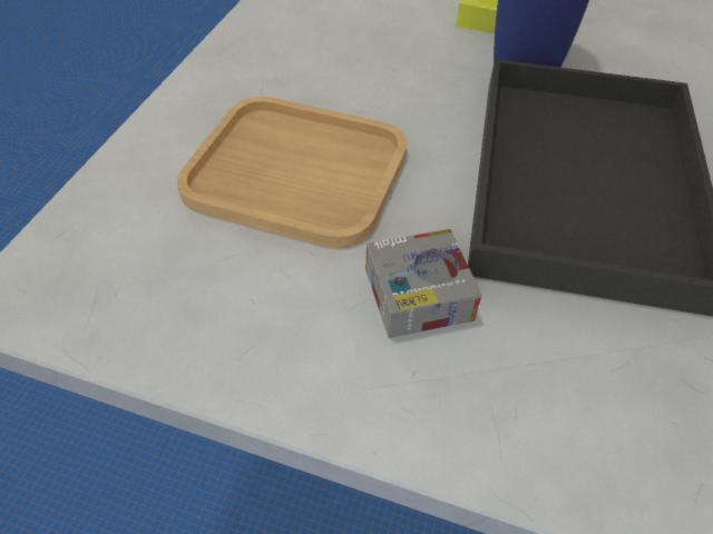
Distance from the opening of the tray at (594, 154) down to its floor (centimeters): 2.4
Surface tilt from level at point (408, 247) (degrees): 0
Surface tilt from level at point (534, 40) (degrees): 85
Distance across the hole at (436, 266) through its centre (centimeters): 3.0
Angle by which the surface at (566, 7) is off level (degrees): 88
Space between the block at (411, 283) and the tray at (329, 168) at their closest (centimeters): 2.4
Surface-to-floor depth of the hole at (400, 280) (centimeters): 0.5
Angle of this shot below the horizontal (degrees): 50
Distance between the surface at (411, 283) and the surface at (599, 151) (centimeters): 23.7
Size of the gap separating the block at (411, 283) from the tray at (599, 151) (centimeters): 0.8
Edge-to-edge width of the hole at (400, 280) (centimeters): 0.8
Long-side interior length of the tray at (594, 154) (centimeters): 22.8
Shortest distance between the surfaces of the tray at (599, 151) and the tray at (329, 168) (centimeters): 6.2
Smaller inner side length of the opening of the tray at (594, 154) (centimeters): 15.9
